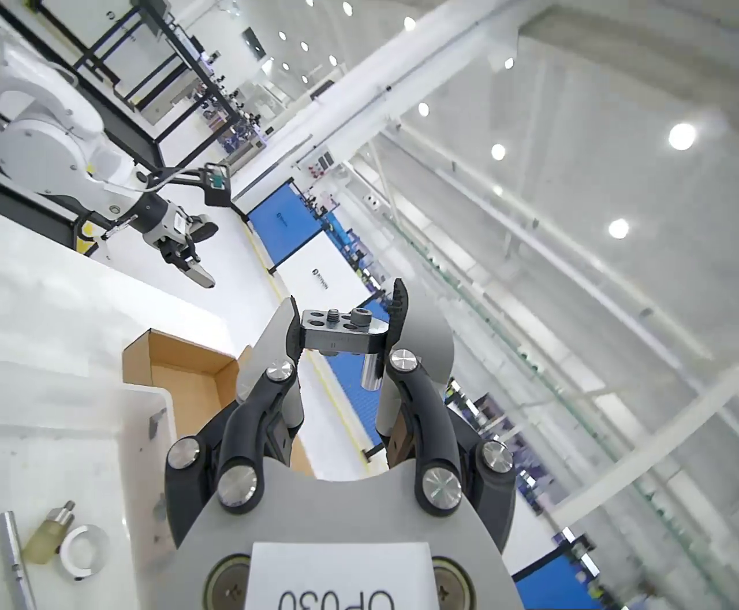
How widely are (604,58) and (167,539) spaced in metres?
4.066

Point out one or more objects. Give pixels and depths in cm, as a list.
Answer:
- metal block (341, 337): 11.4 cm

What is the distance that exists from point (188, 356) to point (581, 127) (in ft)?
13.648

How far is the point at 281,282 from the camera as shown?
12.861ft

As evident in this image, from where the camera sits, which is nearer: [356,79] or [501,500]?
[501,500]

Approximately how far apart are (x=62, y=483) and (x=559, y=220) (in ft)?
16.011

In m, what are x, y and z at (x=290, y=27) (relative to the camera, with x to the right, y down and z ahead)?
(-0.966, -4.492, 4.387)

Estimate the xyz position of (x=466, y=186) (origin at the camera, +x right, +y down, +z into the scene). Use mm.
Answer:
(1995, -1953, 4735)

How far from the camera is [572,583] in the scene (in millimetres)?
1923

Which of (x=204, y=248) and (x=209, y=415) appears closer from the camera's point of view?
(x=209, y=415)

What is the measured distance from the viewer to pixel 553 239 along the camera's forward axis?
3.797 metres

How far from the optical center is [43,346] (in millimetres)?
371

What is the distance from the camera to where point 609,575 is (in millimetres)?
2754

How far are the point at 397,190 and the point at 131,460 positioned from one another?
19.810 ft

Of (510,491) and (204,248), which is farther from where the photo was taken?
(204,248)

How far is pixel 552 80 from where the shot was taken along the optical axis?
2.792 metres

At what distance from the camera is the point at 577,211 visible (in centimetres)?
340.5

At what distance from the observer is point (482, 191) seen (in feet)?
14.931
